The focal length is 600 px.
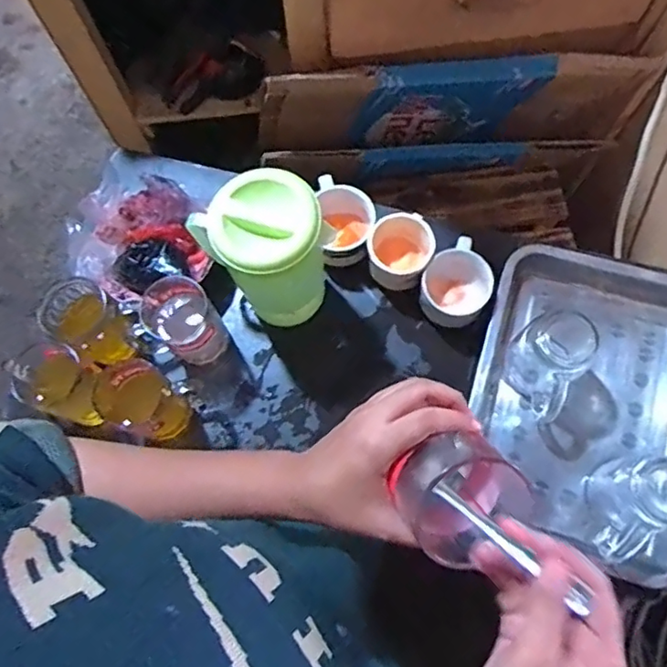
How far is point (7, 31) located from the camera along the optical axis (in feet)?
6.385

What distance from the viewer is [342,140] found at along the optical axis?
94.3 centimetres

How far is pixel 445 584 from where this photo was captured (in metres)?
0.664

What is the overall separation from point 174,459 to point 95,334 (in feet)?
0.899

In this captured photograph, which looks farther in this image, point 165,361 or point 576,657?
point 165,361

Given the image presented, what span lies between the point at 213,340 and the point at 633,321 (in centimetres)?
51.6

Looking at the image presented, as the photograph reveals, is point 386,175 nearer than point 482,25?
No

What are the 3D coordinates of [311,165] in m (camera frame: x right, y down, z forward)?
(-0.031, -0.234, 0.834)

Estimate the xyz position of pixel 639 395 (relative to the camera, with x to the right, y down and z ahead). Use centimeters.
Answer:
(36.6, 7.4, 71.5)

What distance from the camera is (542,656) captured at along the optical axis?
30.3 cm

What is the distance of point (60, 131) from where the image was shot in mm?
1773

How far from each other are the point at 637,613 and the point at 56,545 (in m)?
0.992

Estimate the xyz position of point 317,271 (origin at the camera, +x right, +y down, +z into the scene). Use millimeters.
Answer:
(-18, -70, 679)

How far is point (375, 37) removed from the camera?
77.2 cm

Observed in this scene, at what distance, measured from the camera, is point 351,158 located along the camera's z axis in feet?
2.781

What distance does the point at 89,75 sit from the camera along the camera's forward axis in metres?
0.799

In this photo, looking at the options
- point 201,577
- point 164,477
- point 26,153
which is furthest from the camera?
point 26,153

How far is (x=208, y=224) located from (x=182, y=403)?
22.0 cm

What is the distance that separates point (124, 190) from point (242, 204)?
0.794 feet

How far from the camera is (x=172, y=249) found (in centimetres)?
76.7

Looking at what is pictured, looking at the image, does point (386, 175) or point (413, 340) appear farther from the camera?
point (386, 175)

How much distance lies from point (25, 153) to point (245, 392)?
1.478m

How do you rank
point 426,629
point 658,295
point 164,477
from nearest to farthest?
point 164,477, point 426,629, point 658,295
